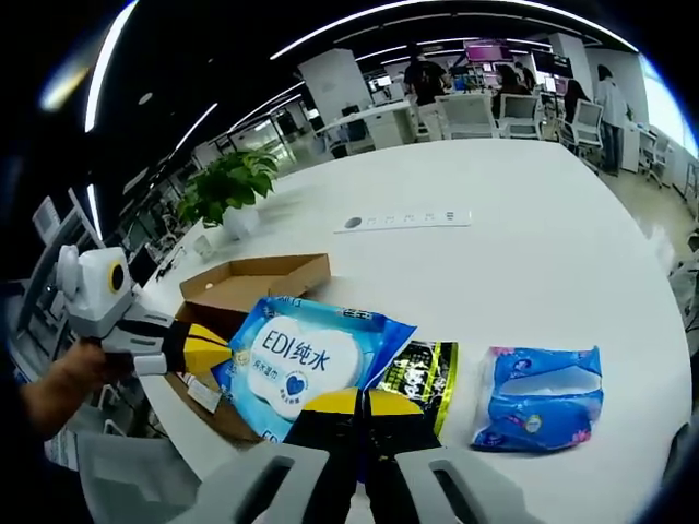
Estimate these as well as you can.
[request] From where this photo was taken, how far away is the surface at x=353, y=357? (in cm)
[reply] Maybe 13.9cm.
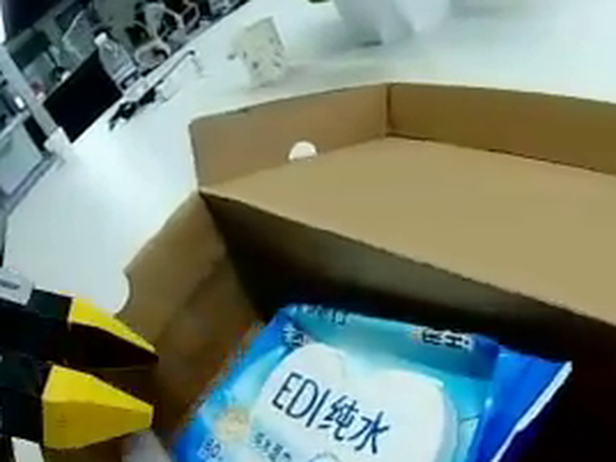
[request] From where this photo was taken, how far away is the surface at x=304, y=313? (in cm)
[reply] Maybe 22.3cm.
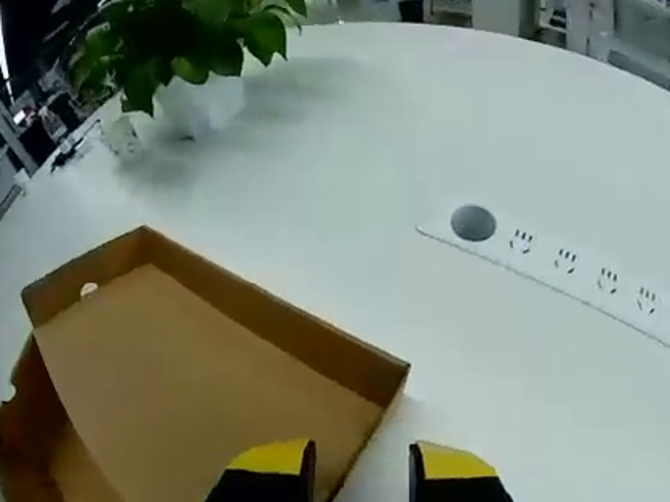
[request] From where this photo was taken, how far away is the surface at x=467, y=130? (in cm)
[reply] Maybe 36.4cm.
